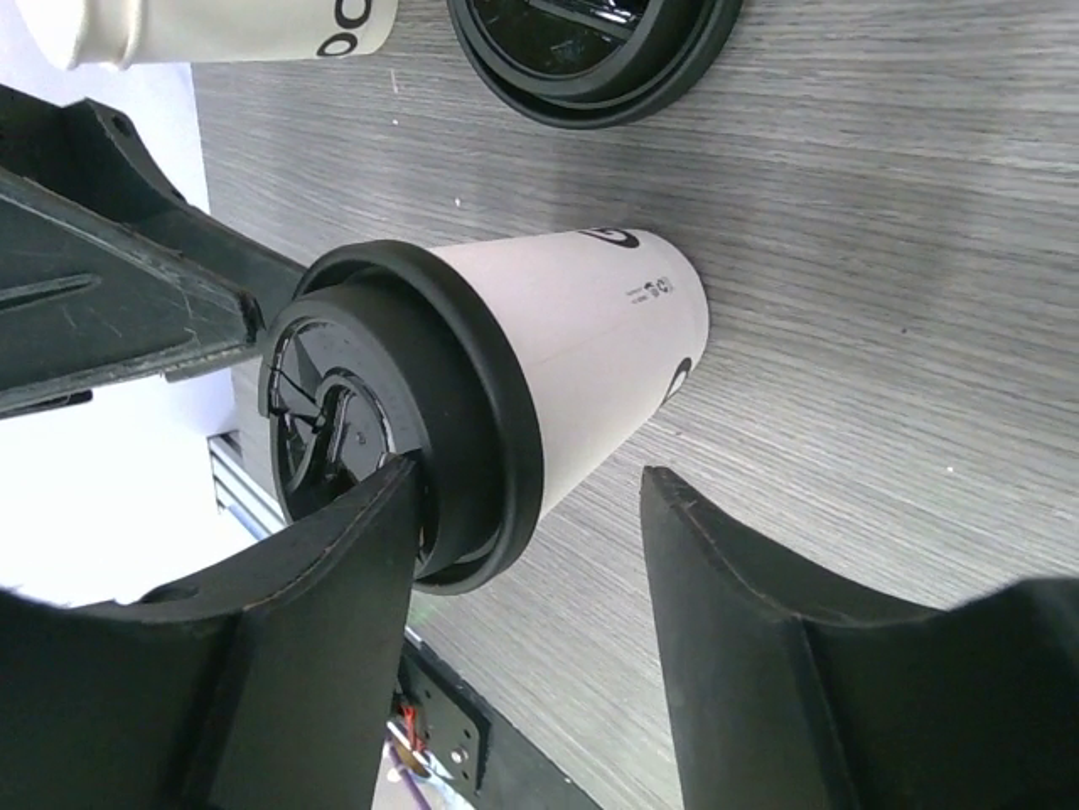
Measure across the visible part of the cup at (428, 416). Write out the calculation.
True size: about 10.8 cm
Opposite edges: (271, 425), (662, 403)
Size in pixels = sqrt((662 - 271)^2 + (425 - 403)^2) = 392 px
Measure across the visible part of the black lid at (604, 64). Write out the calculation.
True size: about 7.2 cm
Opposite edges: (474, 64), (708, 64)
Size in pixels = 708 - 474 = 234 px
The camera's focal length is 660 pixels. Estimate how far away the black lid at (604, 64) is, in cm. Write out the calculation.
Depth = focal length * true size / size in pixels = 660 * 7.2 / 234 = 20.3 cm
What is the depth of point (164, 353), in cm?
15.4
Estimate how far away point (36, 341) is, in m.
0.15
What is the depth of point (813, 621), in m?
0.06
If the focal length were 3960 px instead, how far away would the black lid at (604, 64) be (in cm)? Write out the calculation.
Depth = focal length * true size / size in pixels = 3960 * 7.2 / 234 = 121.8 cm
